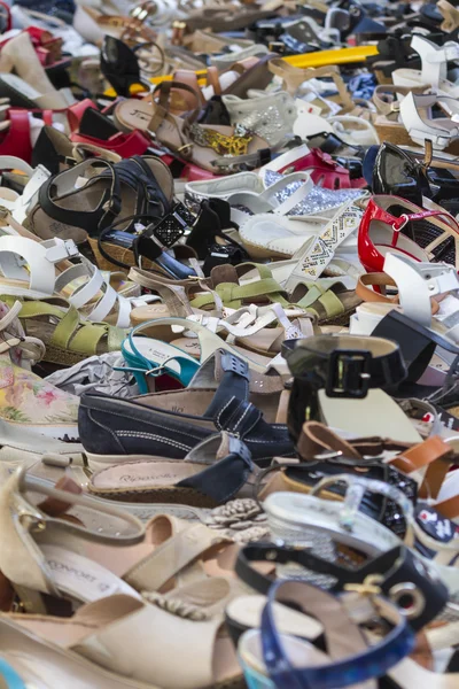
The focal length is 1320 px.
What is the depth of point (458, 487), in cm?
141.1
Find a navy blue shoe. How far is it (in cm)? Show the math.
Position in the image: (188, 417)
Opposite edges: (80, 431), (275, 405)
Size in pixels = √((275 - 80)² + (431 - 405)²) = 197 px
Real size ≈ 22.3 cm
Distance from the camera = focal length × real size / size in pixels = 1320 × 22.3 / 197 = 149.4 cm
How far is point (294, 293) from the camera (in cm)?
194.3
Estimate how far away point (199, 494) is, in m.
1.420
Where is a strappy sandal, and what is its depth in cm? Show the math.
Position in the image: (331, 581)
Opposite edges: (227, 606), (438, 581)
Size in pixels = √((438 - 227)² + (606 - 581)²) = 212 px
Real size ≈ 19.4 cm
Distance from the camera = focal length × real size / size in pixels = 1320 × 19.4 / 212 = 120.8 cm
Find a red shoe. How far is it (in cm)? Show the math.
Position in the image: (117, 142)
Opposite edges: (69, 138), (149, 146)
Size in pixels = √((149 - 69)² + (146 - 138)²) = 80 px
Real size ≈ 15.1 cm
Distance from the camera = focal length × real size / size in pixels = 1320 × 15.1 / 80 = 249.2 cm
